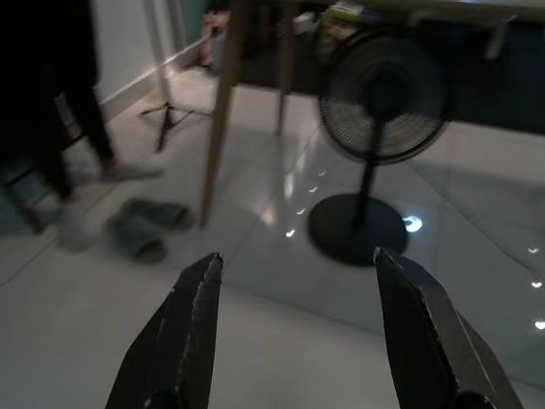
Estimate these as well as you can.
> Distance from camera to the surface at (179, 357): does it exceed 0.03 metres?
Yes.
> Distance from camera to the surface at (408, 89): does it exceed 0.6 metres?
Yes.
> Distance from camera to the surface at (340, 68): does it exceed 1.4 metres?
No.
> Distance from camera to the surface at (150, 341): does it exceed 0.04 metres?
Yes.
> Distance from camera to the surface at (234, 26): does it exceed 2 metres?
No.
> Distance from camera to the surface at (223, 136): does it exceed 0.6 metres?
Yes.
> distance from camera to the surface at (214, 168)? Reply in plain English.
About 1.173 metres from the camera.
